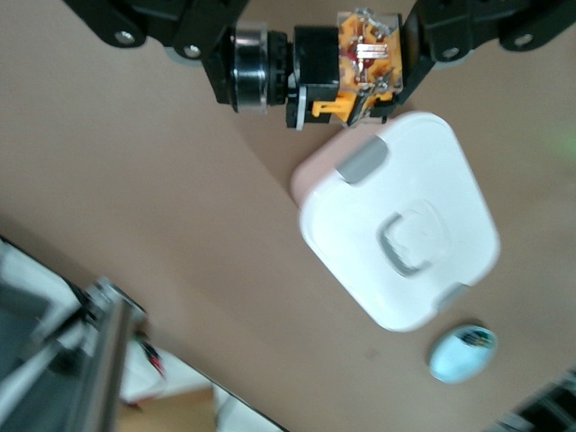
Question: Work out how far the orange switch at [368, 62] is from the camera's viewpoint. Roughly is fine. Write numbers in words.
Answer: Thirteen centimetres.

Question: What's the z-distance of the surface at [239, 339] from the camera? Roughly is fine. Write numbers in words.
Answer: Seventy centimetres.

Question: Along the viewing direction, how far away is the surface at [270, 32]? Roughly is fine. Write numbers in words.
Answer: Thirteen centimetres.

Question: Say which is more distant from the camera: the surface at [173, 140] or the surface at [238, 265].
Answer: The surface at [238, 265].

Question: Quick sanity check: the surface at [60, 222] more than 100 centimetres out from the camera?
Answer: No.

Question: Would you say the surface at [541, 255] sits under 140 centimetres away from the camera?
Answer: Yes.

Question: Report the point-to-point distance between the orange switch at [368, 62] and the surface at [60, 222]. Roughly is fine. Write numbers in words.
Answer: Fifty-three centimetres.

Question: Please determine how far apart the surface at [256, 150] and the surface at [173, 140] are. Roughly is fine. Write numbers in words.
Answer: Thirteen centimetres.

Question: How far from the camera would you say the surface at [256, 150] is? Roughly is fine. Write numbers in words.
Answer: Fifty-four centimetres.

